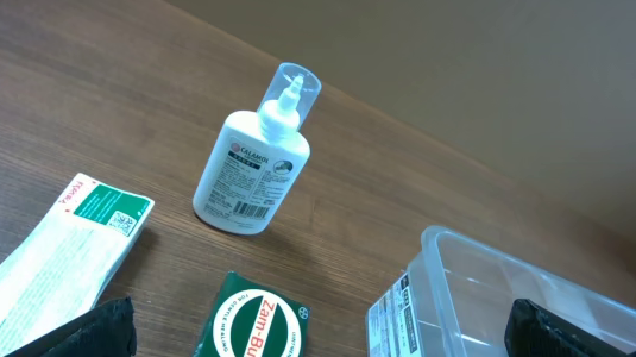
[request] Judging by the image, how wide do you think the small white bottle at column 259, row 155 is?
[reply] 6.0 centimeters.
